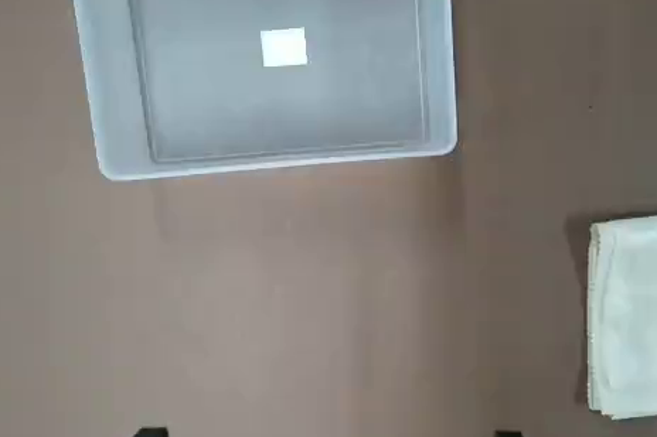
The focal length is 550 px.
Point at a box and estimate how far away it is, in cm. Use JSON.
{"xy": [265, 48], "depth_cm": 57.1}
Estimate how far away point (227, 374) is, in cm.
63.1
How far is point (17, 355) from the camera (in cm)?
62.1
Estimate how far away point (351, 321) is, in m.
0.62
